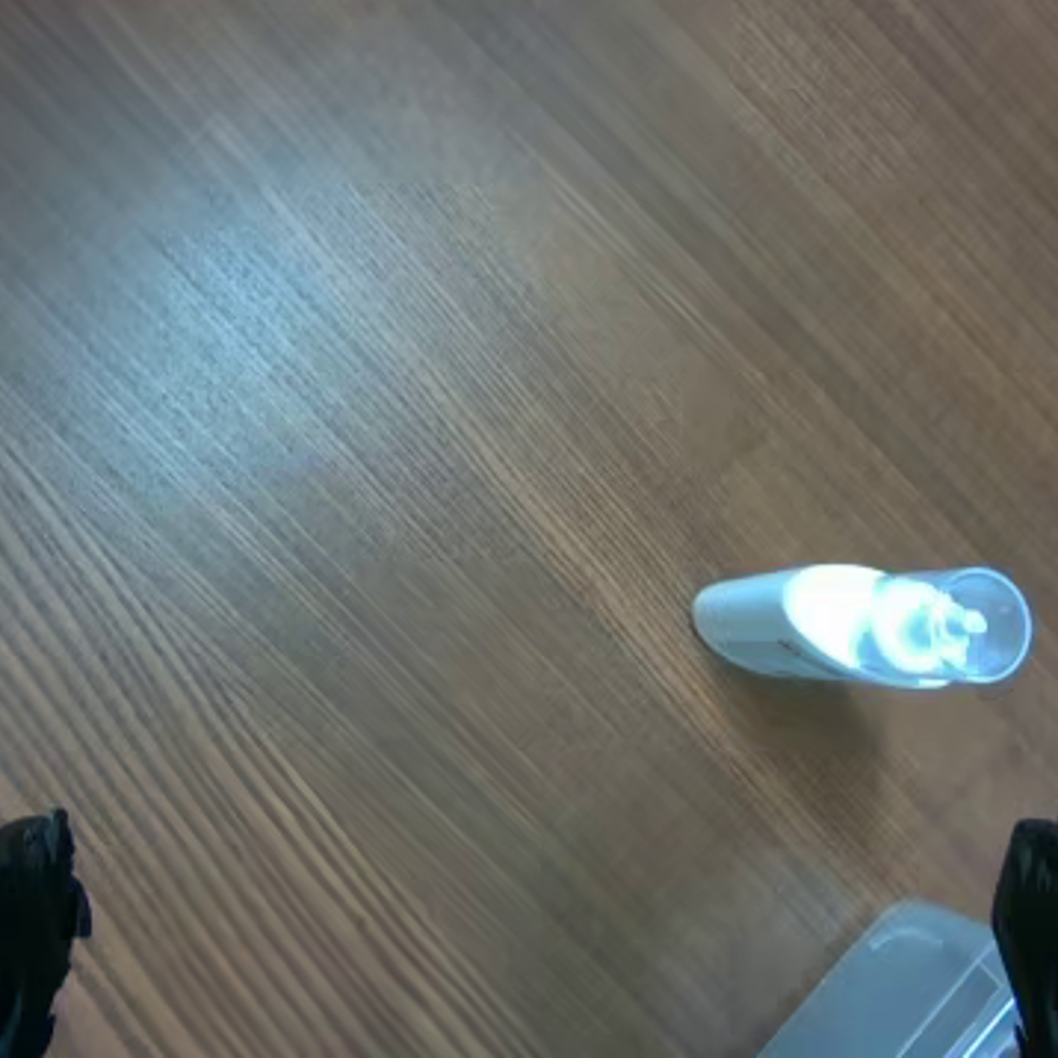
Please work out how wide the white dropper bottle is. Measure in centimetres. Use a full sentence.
The white dropper bottle measures 3.2 cm across.
